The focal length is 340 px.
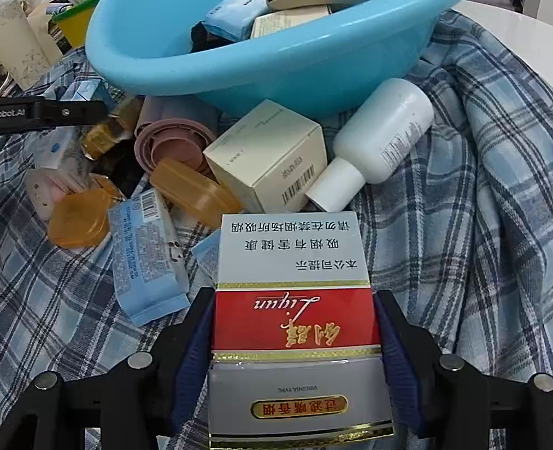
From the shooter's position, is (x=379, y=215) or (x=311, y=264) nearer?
(x=311, y=264)

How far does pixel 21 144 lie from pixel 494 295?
484 mm

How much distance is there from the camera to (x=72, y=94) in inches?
13.54

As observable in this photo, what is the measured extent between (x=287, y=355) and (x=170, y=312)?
4.10 inches

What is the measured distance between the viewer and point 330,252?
121 millimetres

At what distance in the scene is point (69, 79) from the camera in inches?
14.03

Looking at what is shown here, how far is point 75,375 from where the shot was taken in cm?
17.5

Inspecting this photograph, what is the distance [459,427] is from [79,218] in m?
0.253

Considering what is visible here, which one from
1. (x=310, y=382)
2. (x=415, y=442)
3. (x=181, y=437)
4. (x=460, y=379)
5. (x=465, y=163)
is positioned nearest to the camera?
(x=460, y=379)

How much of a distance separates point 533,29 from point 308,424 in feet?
1.471

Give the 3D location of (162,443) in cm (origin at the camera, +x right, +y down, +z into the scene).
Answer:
(-6.3, 11.9, 14.7)

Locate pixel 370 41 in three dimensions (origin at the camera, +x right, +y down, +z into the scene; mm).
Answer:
(36, -71, 113)

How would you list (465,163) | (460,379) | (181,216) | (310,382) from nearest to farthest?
(460,379), (310,382), (465,163), (181,216)

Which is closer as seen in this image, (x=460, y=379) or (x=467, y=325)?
(x=460, y=379)

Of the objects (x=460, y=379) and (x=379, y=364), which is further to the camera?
(x=379, y=364)

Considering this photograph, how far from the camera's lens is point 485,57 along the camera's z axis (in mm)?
188

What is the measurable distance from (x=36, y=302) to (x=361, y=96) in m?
0.285

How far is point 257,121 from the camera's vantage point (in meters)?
0.176

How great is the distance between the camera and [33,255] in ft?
0.775

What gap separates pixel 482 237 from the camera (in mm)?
146

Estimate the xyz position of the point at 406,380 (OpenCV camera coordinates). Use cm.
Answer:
(3.3, 4.1, 7.6)

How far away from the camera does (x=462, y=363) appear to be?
72 mm

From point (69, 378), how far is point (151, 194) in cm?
13.7
